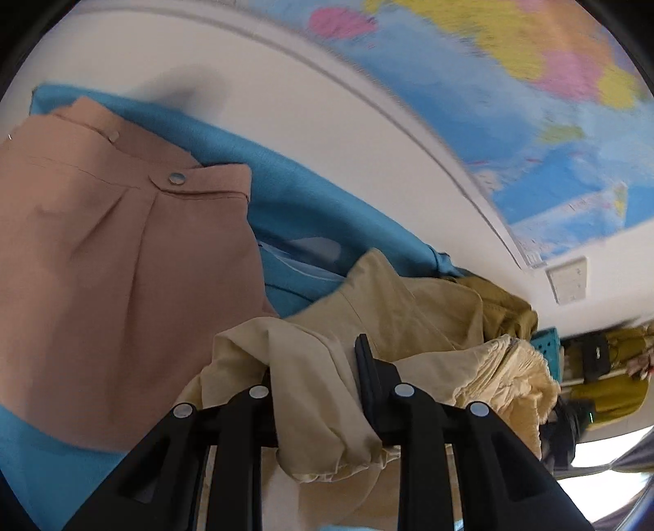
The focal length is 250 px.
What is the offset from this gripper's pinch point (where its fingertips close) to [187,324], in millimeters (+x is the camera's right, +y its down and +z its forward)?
(-90, -4, 13)

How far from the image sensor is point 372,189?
0.781 feet

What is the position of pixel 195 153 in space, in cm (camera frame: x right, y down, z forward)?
(-11.4, -10.7, 17.6)

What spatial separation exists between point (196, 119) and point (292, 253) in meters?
0.160

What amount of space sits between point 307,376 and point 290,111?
0.183 meters

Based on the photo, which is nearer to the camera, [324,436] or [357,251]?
[324,436]

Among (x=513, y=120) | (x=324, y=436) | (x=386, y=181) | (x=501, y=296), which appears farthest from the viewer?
(x=501, y=296)

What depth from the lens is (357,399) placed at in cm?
8.2

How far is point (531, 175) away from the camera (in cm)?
16.5

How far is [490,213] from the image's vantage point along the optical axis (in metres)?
0.232

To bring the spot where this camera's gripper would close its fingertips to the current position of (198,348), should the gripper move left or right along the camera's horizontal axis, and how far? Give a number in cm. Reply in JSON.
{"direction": "left", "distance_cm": 8.3}

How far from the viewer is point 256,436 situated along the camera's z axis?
0.200ft

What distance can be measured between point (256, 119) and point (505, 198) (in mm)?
250

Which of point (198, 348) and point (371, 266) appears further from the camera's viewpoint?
point (371, 266)

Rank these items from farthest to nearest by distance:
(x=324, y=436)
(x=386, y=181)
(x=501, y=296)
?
(x=501, y=296)
(x=386, y=181)
(x=324, y=436)

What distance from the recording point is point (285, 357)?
8.6cm

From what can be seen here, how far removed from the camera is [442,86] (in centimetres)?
12.2

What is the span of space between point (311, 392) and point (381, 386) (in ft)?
0.087

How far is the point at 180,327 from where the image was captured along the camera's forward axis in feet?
0.457

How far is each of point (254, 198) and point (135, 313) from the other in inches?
5.54

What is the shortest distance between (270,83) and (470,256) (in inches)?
12.93

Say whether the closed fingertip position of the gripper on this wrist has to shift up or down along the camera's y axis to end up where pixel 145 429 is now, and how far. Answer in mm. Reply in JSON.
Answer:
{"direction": "down", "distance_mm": 59}

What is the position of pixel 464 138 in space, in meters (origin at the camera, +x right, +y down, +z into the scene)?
(0.111, -0.112, 0.159)

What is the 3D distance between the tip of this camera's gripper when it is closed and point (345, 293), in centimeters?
11.0

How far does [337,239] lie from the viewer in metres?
0.258

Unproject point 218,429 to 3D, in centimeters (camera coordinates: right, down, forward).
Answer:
(-3.5, 4.8, 6.4)

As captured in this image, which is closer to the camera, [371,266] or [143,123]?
[143,123]
